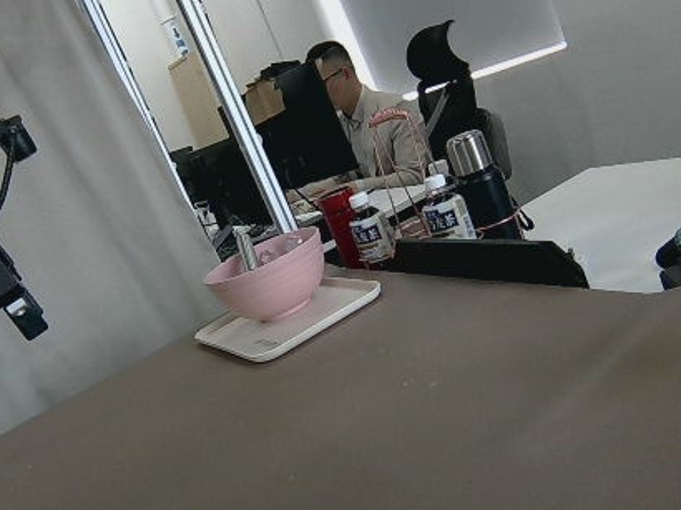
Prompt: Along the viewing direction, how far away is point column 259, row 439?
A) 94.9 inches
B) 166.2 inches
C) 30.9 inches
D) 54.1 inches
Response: C) 30.9 inches

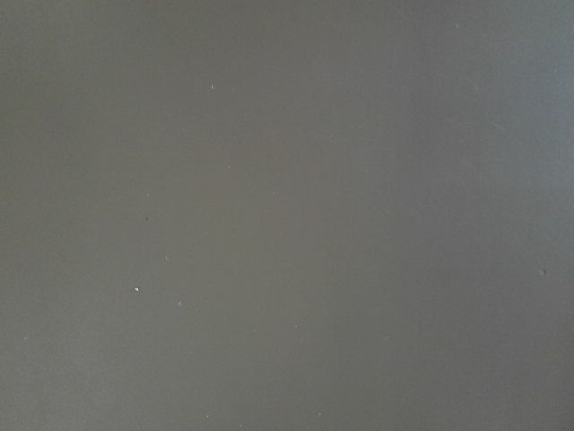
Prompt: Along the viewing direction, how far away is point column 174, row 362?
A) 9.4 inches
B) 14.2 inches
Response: B) 14.2 inches

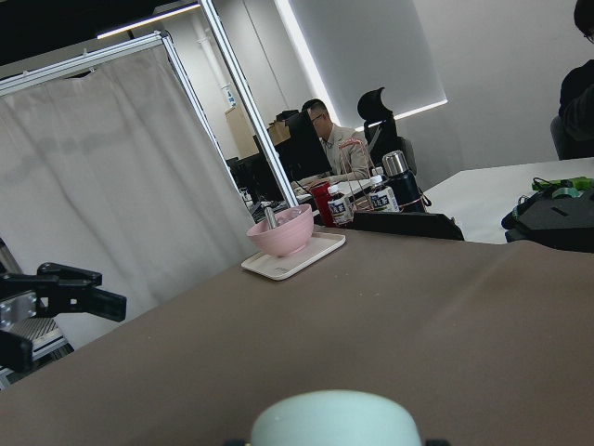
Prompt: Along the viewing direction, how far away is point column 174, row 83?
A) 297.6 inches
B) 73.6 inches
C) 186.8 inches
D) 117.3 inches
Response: B) 73.6 inches

